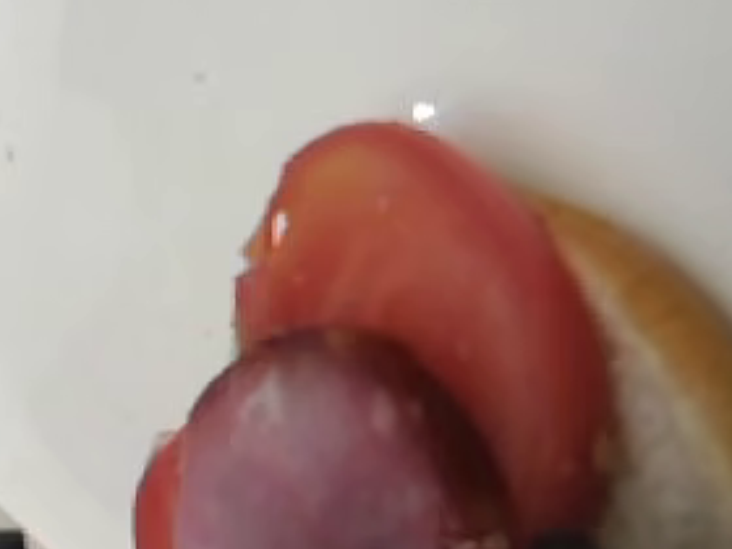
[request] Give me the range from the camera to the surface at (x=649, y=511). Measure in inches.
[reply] 5.6 in
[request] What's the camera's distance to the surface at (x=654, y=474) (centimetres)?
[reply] 14.0 cm
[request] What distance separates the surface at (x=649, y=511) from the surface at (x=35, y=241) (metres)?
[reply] 0.135 m
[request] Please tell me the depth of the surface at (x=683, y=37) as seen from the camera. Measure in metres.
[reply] 0.145 m
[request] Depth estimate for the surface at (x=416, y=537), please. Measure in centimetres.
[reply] 13.7 cm
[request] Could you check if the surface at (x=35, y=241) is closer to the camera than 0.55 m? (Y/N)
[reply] Y
